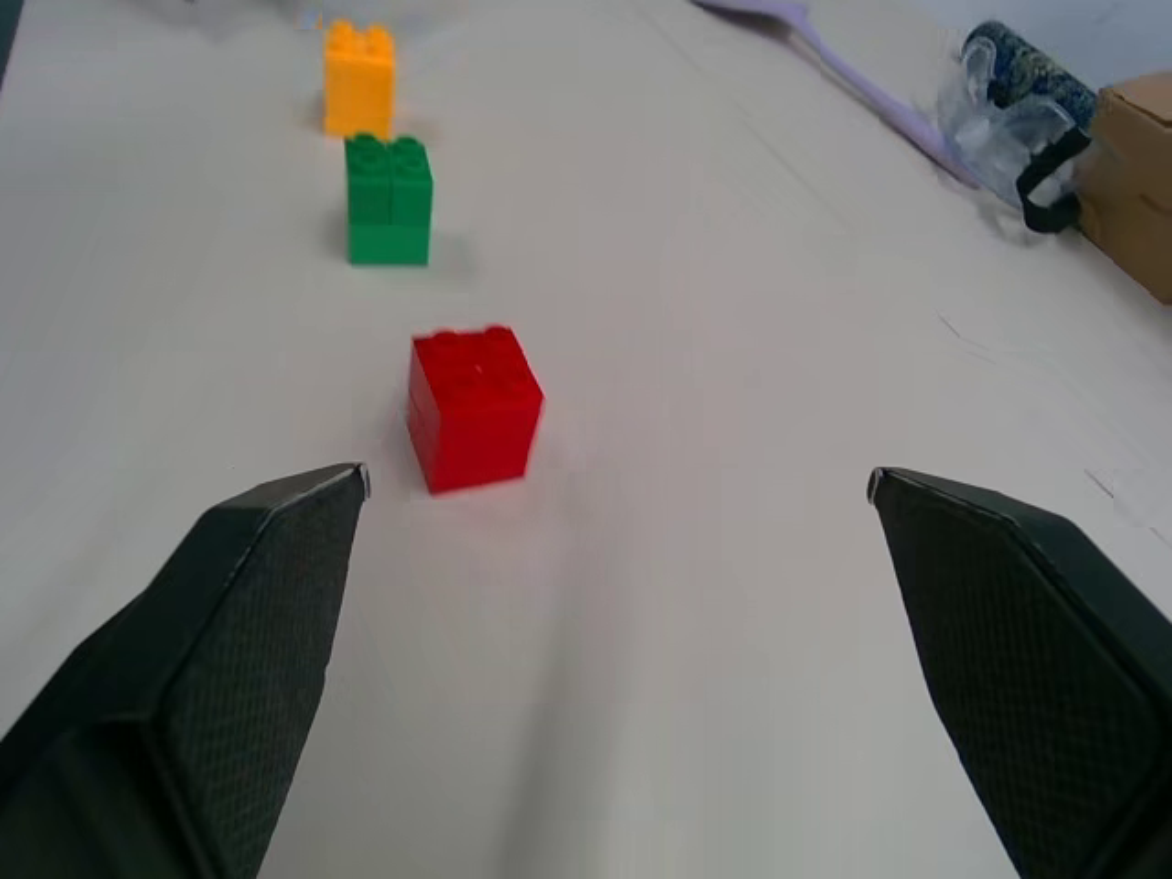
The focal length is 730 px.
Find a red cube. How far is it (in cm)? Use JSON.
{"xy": [473, 412], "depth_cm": 19.8}
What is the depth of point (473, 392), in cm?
20.1
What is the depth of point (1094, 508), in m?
0.277
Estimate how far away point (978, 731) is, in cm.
7.5
